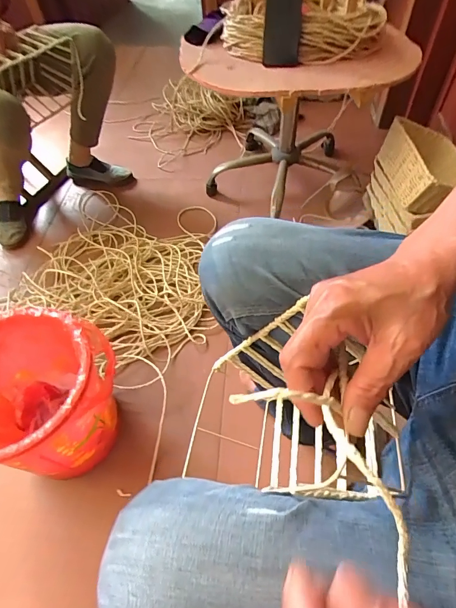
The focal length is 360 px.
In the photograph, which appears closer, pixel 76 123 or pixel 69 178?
pixel 76 123

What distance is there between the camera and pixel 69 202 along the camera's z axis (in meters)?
1.145

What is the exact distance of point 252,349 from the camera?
0.453 m

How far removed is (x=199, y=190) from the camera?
1.173 m

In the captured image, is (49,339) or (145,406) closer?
(49,339)

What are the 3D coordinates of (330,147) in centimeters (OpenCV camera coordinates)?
(35.2, -53.9, 124.5)

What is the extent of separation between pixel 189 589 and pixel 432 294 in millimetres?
240

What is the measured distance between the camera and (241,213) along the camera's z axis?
43.02 inches

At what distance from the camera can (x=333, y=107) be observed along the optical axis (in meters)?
1.252

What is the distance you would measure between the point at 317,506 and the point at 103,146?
1.315m

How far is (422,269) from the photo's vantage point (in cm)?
25.3

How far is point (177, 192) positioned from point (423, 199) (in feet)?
2.341

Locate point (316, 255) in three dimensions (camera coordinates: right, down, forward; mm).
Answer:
(89, -49, 364)

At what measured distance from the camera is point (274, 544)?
0.753 ft

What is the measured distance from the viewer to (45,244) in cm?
107.7

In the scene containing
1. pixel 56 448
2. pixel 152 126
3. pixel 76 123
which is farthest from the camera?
pixel 152 126

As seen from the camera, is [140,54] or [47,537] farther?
[140,54]

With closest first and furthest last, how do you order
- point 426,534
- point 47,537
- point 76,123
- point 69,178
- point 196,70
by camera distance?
point 426,534 < point 47,537 < point 196,70 < point 76,123 < point 69,178

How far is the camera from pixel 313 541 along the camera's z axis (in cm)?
23.4

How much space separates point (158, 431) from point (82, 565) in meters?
0.247

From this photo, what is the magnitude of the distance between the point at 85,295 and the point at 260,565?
0.790 m

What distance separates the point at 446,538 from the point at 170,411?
1.843ft

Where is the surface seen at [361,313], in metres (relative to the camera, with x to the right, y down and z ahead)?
(0.089, 0.007, 0.241)
